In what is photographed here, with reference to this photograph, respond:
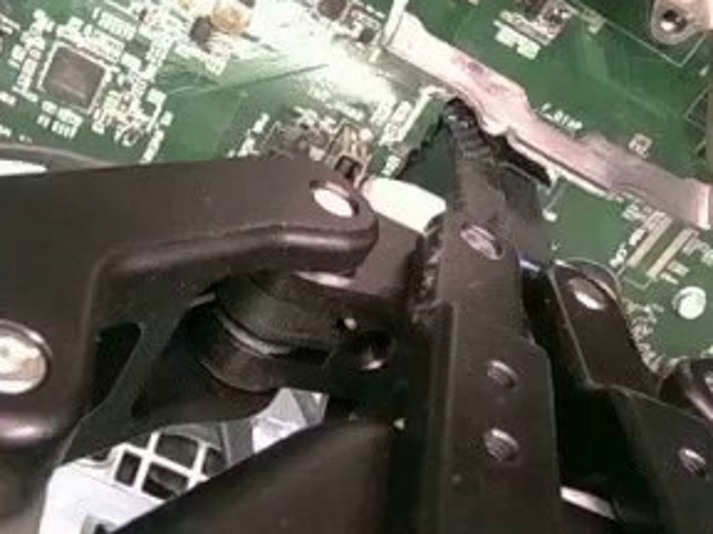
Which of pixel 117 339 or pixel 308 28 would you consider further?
pixel 308 28

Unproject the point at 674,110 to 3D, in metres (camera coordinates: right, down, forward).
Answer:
(0.067, -0.033, 0.203)

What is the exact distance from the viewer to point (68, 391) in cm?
7.1

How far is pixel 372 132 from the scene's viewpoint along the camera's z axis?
21.1cm

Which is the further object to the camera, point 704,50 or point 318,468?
point 704,50

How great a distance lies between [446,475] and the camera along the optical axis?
76 mm

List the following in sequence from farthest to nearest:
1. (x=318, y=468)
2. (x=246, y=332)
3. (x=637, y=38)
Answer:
(x=637, y=38) > (x=246, y=332) > (x=318, y=468)

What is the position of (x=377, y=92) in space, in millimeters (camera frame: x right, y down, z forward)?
(5, -37, 206)

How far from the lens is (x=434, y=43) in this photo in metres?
0.197

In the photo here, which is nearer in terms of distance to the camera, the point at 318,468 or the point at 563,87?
the point at 318,468

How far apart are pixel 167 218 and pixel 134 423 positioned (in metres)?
0.021

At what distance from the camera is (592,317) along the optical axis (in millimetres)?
125

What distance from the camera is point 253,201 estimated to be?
108mm

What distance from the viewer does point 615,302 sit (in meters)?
0.130

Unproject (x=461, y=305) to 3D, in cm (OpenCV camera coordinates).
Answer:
(1.2, 0.4, 10.9)

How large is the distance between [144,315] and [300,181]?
1.18 inches

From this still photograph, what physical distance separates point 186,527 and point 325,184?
0.195 feet

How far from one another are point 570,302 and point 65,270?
6.8cm

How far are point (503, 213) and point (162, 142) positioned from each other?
0.326ft

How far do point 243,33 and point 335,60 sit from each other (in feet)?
0.064

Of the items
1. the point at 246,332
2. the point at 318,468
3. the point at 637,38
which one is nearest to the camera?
the point at 318,468

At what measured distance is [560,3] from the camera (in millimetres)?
193

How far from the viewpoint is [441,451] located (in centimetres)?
7.8
